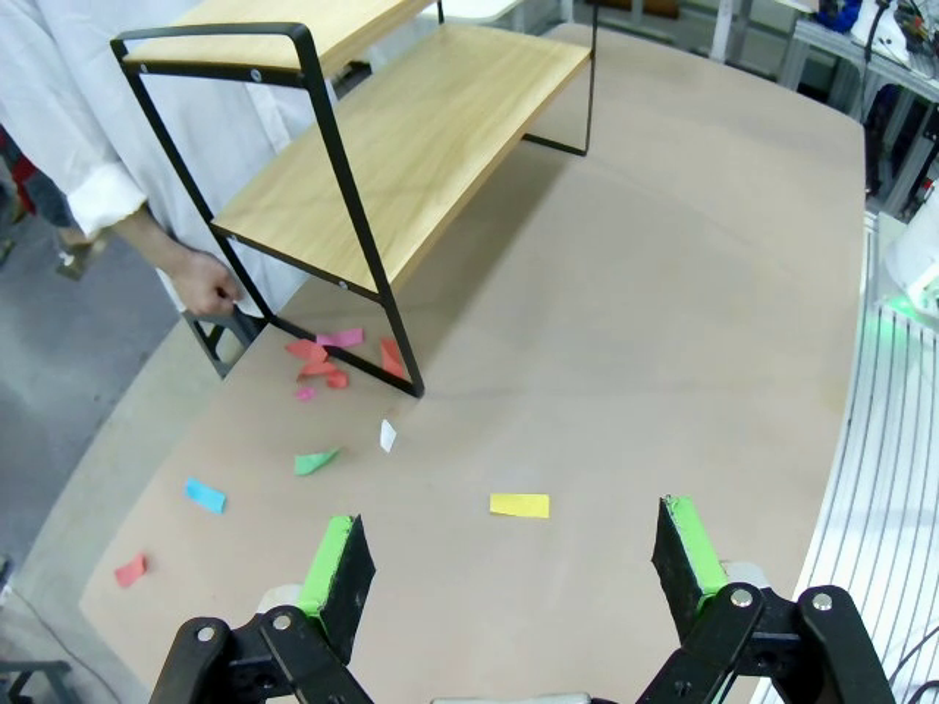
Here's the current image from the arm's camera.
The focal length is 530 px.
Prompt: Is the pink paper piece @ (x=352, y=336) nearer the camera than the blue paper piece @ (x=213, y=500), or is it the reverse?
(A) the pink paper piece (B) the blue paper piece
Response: (B)

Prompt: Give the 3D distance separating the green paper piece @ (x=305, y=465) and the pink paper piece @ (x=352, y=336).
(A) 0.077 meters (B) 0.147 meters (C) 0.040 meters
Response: (B)

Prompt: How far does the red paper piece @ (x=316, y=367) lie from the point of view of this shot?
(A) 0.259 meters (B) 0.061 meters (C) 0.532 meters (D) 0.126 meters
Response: (C)

